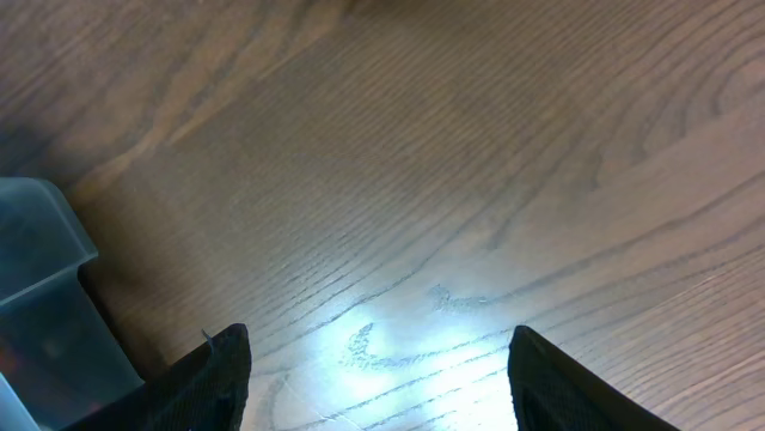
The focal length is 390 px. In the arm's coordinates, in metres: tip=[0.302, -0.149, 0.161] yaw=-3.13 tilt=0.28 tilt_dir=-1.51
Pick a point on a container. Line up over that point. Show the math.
Container: at (67, 371)
Spot straight below the gripper: (383, 228)
Offset right in the picture ~ -0.199 m
Offset up in the picture ~ -0.087 m
Picture right, in the arm's axes = (cos(yaw), sin(yaw)) = (cos(-3.13), sin(-3.13)) = (-1.000, -0.012)
Picture up, in the arm's axes = (-sin(yaw), cos(yaw)) = (0.012, -1.000)
Move = offset right * picture right + offset up * picture up = -0.199 * (-1.000, -0.012) + (-0.087) * (0.012, -1.000) = (0.198, 0.089) m
Target = tip + move = (0.302, -0.149) + (0.198, 0.089) = (0.500, -0.060) m
Distance to move = sqrt(0.198**2 + 0.089**2) = 0.217 m
Already lined up (within 0.02 m)? 0.217 >= 0.02, so no
